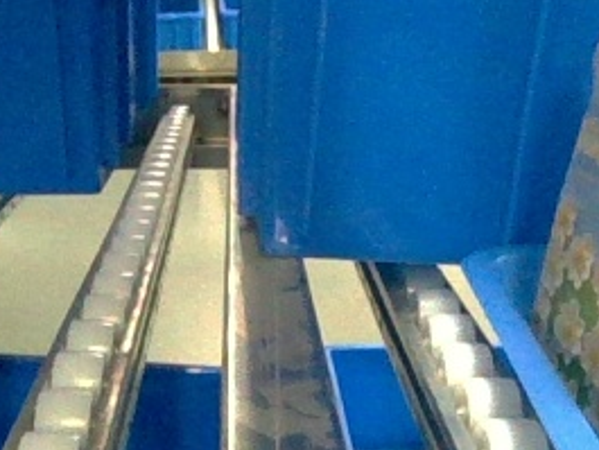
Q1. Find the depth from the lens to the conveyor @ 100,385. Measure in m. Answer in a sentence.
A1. Relative to the camera, the conveyor @ 100,385 sits at a depth of 0.382 m.

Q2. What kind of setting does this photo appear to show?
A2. A roller-track storage rack

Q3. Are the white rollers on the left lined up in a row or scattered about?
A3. Lined up in a row

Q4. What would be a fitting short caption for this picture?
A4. Blue bins above roller tracks

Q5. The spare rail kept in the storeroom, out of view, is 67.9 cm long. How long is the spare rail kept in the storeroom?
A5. 67.9 cm

